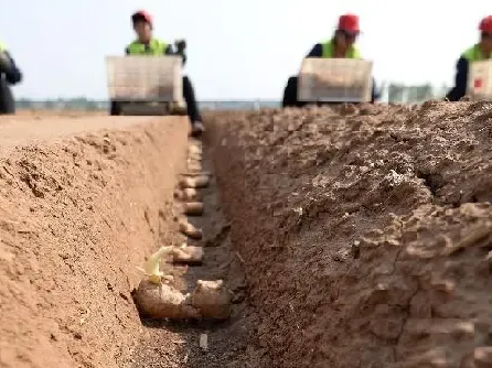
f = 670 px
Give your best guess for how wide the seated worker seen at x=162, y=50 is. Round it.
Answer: 0.6m
